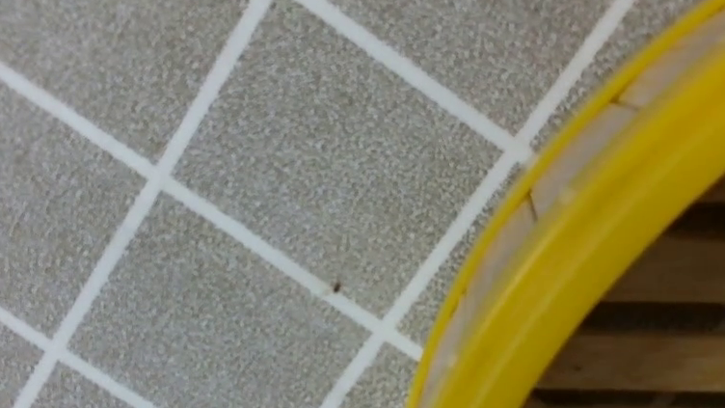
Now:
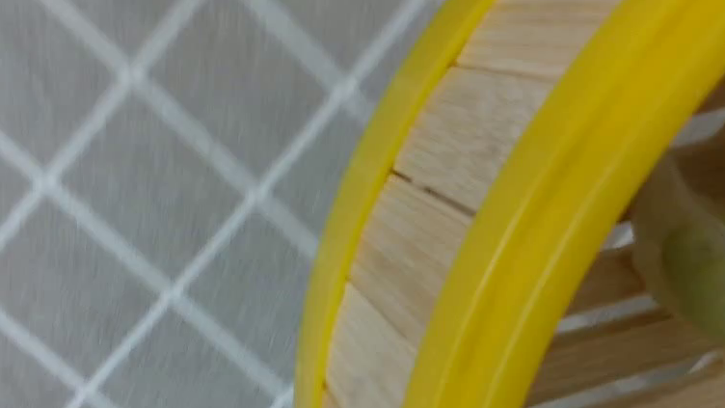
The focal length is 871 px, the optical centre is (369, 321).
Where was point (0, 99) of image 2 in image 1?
out of view
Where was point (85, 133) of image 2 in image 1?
out of view
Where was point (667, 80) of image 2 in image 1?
moved
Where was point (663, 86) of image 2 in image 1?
moved
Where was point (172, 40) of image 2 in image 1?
out of view
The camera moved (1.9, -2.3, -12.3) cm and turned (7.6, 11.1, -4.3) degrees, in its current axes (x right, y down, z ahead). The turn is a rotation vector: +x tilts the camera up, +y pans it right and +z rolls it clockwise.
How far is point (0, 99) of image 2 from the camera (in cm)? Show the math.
In image 1: out of view, so can't triangulate
Depth by eye ≈ 22.2 cm
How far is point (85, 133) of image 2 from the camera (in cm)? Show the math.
In image 1: out of view, so can't triangulate
Depth by eye ≈ 22.7 cm
